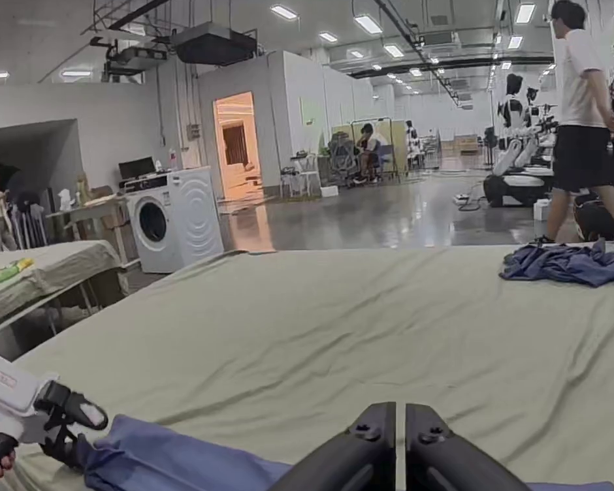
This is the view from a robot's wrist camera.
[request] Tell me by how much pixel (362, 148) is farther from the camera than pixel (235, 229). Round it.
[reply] 2.1 meters.
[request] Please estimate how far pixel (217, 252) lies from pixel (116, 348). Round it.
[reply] 2.7 meters.
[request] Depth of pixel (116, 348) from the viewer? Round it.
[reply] 0.8 meters.
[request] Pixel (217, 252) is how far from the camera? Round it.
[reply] 3.5 meters.
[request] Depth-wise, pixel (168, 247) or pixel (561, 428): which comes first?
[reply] Pixel (561, 428).
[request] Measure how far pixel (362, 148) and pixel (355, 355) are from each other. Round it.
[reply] 6.7 meters.
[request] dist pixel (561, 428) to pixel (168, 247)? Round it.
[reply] 3.1 meters.
